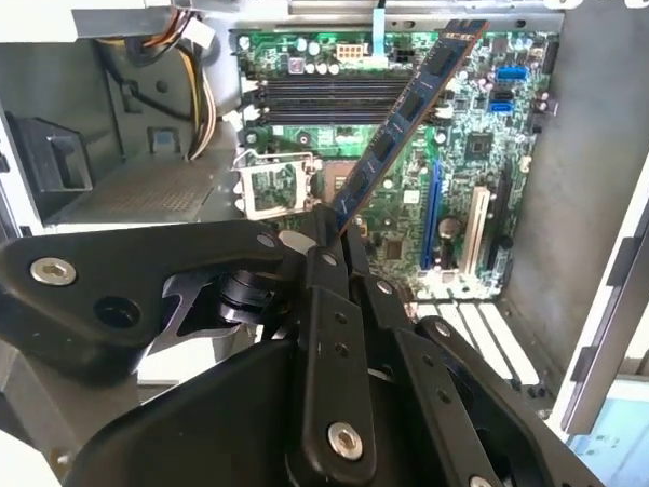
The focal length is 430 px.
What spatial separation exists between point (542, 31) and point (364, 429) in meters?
0.35

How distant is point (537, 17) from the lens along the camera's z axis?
1.062 ft

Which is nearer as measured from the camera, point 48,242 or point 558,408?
point 48,242

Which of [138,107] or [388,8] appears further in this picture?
[138,107]

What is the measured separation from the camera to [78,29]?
189 millimetres

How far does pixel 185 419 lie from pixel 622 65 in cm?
31.3

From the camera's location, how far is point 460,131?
0.35 m

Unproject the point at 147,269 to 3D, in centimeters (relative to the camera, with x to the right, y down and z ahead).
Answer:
(-3.4, 0.5, 8.0)

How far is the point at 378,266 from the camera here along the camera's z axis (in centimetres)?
41.0

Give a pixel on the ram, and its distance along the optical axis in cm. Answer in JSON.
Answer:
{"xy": [404, 117], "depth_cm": 14.5}

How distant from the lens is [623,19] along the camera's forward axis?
261mm

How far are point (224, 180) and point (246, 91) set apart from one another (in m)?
0.07

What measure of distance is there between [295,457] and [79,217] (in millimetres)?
229

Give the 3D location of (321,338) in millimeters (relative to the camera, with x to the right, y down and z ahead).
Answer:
(-1, 18, 82)

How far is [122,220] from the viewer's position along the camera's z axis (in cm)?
23.5

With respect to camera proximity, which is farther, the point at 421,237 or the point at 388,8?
the point at 421,237

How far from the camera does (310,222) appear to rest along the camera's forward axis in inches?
5.87

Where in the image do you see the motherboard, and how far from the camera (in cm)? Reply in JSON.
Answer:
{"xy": [480, 129], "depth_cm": 35.2}

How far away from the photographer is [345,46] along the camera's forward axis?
311 mm
